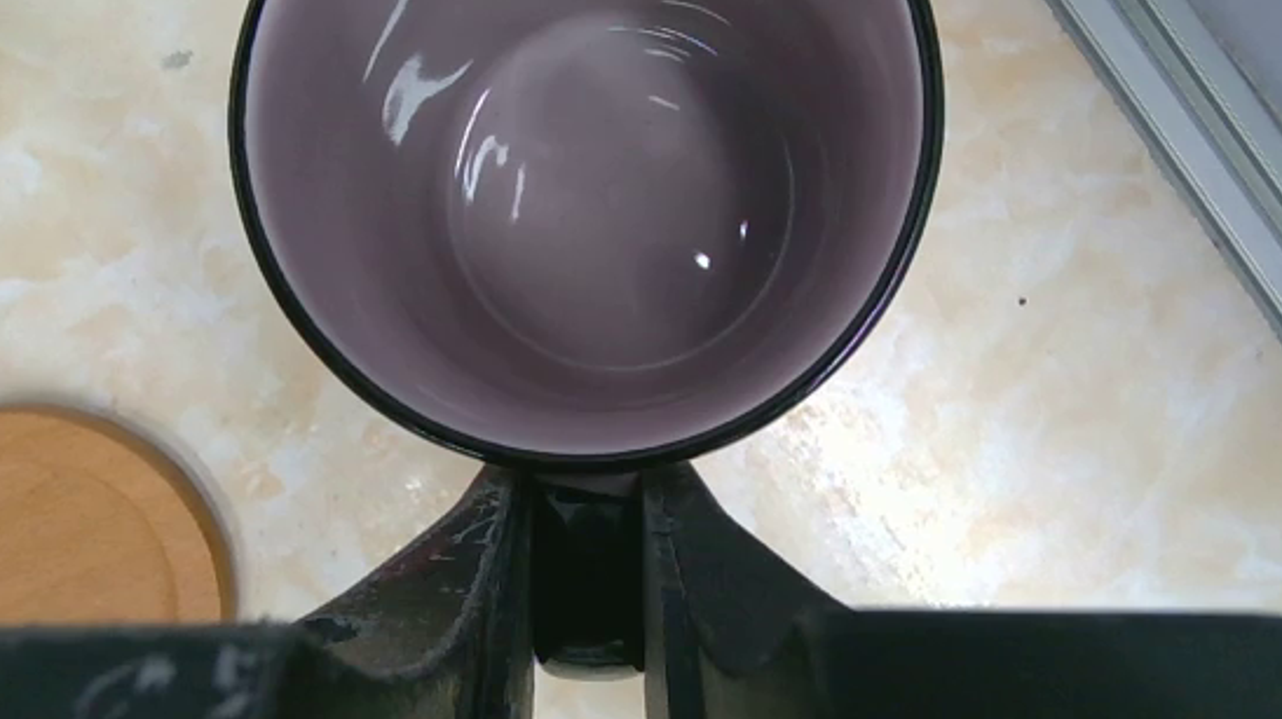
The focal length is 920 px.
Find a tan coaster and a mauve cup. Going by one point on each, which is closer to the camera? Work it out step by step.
Tan coaster: at (26, 521), depth ~ 19.8 cm
Mauve cup: at (589, 118), depth ~ 15.6 cm
Depths: 15.6 < 19.8
Answer: mauve cup
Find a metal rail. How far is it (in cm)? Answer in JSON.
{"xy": [1187, 118], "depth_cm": 21.4}
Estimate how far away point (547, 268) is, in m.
0.158
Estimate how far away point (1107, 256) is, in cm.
21.1
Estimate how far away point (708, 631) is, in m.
0.076
